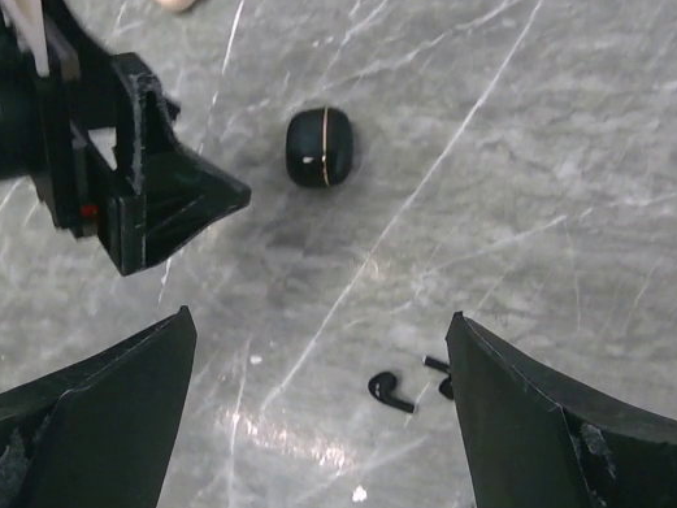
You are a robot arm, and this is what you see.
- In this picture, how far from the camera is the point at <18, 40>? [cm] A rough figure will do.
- roughly 18 cm
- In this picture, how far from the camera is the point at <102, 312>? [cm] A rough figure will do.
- roughly 38 cm
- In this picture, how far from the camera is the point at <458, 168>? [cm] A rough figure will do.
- roughly 33 cm
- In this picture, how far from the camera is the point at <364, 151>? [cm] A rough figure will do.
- roughly 35 cm
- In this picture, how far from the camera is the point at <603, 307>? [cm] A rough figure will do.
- roughly 29 cm
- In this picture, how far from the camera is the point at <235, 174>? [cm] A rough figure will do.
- roughly 37 cm
